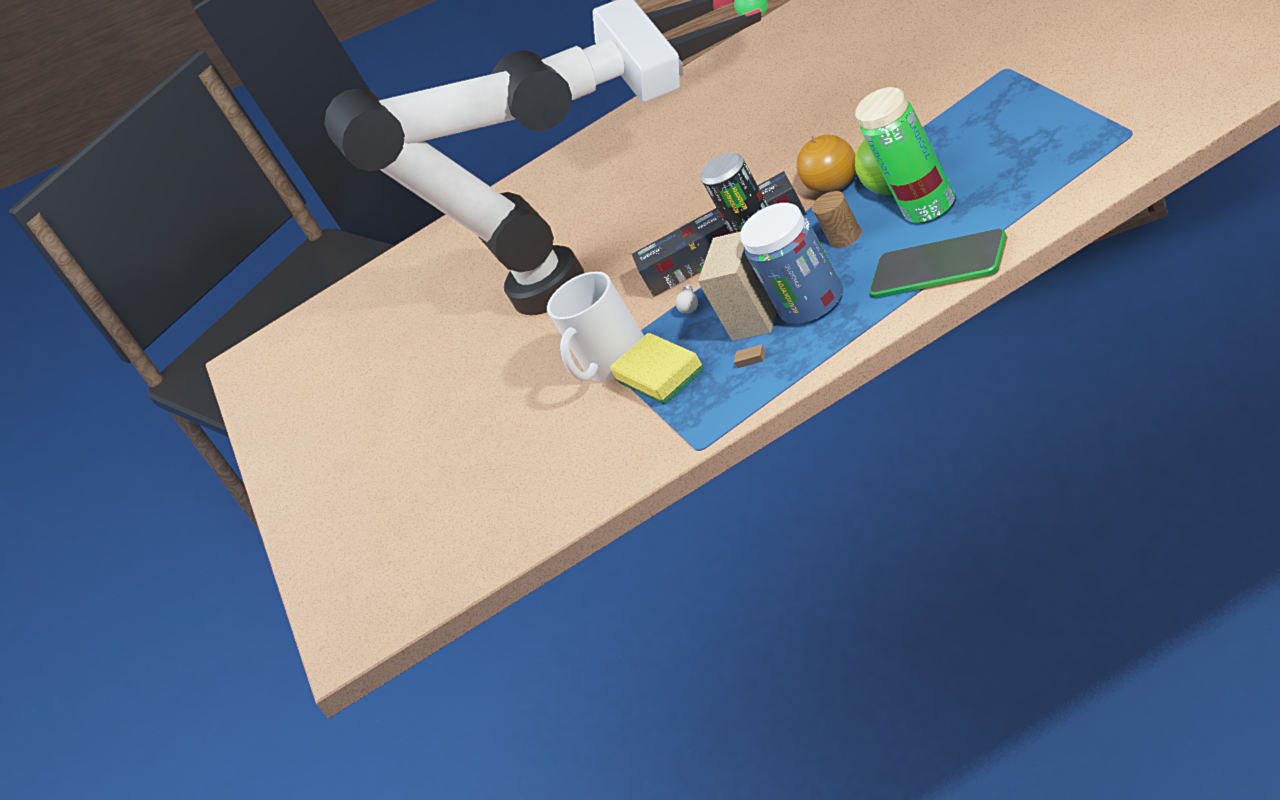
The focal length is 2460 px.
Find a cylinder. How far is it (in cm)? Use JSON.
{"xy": [836, 219], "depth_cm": 273.4}
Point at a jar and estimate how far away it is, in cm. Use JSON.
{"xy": [905, 155], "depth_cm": 265.9}
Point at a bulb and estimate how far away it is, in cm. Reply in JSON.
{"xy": [687, 300], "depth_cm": 278.4}
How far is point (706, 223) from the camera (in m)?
2.85
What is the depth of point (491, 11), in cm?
577.6
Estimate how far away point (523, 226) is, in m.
2.89
